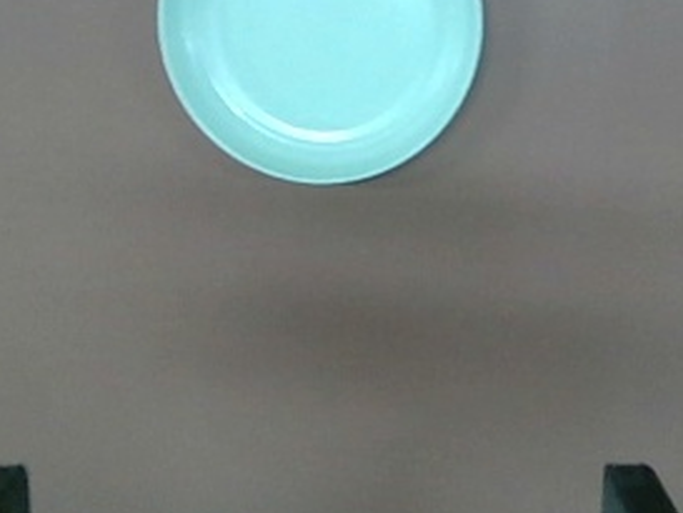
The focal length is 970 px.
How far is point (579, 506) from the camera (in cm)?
64.6
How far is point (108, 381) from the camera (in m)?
0.67
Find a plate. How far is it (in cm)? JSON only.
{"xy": [318, 13], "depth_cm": 60.5}
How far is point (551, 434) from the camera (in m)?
0.64
